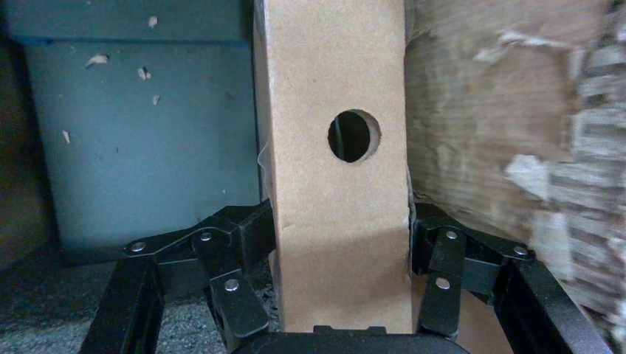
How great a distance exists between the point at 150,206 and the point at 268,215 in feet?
0.65

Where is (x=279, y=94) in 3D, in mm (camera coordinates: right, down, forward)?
(-12, -30, 112)

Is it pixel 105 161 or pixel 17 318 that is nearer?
pixel 17 318

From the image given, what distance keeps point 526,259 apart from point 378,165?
56mm

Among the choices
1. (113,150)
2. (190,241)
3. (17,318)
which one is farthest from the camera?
(113,150)

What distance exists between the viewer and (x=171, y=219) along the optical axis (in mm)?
288

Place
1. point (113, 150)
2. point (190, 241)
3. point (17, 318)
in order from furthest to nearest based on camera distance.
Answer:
point (113, 150) > point (17, 318) > point (190, 241)

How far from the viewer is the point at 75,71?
24.7cm

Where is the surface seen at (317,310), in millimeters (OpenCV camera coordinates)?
(1, 50, 123)

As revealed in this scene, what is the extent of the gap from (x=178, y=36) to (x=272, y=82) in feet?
0.62

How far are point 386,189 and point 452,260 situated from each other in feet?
0.12

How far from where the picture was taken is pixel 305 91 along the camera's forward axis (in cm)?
11.3

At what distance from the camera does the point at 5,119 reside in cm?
23.5

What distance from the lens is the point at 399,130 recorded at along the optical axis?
121 mm

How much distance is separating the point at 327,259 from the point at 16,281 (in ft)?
0.82

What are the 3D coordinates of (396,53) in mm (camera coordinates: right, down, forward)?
(30, -47, 118)

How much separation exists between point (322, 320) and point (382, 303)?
0.081 feet

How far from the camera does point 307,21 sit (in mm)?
111

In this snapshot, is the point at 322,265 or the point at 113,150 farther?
the point at 113,150

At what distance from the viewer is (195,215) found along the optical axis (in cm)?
29.2

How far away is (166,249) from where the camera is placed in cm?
10.3

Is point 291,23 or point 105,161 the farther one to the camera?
point 105,161

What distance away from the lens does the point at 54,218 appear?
268 mm
